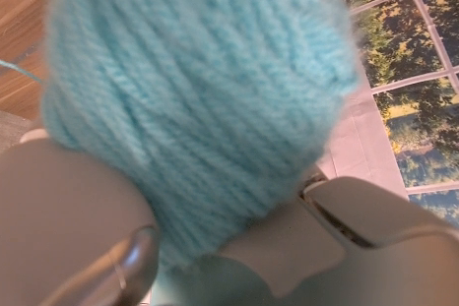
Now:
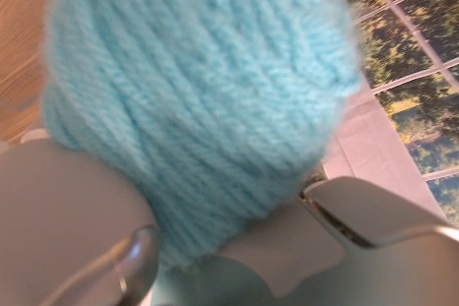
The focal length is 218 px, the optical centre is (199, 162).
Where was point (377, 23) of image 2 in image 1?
[391, 10]
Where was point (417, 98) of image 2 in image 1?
[416, 104]
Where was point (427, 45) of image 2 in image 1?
[441, 44]
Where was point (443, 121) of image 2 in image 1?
[439, 133]
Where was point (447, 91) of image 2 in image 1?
[450, 100]
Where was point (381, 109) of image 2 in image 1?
[377, 112]
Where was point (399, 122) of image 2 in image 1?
[393, 128]
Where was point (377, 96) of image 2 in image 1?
[376, 97]
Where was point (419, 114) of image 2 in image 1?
[415, 122]
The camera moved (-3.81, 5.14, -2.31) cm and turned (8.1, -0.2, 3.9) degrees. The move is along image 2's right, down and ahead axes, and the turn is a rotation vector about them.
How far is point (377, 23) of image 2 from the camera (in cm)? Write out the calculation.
Match in image 1: (391, 10)
Lens distortion: small, but non-square pixels can throw off triangulation
Depth ≈ 53.6 cm
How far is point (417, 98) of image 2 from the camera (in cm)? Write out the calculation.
Match in image 1: (416, 104)
Lens distortion: small, but non-square pixels can throw off triangulation
Depth ≈ 45.5 cm
